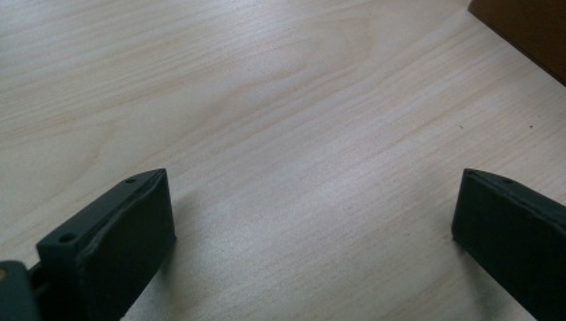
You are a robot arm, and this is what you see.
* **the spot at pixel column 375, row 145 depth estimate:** 113mm
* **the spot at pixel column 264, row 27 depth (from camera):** 143mm
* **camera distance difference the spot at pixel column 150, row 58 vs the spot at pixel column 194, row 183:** 28mm
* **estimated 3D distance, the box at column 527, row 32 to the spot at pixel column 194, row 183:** 159mm
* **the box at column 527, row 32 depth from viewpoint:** 129mm
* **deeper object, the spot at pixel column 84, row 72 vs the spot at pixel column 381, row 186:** the spot at pixel column 84, row 72
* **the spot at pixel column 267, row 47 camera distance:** 136mm
